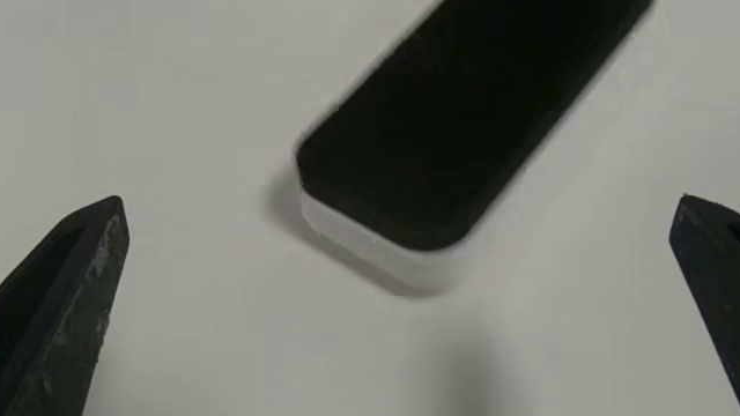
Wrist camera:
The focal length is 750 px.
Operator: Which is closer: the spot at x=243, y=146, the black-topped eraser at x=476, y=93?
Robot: The black-topped eraser at x=476, y=93 is closest.
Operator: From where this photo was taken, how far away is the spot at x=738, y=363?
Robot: 10.3 cm or so.
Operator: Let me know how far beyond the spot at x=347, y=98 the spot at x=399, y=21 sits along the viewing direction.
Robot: Approximately 6.6 cm.
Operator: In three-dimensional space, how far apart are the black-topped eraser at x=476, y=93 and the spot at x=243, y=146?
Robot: Close to 8.5 cm.
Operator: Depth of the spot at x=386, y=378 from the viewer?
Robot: 19.9 cm from the camera.
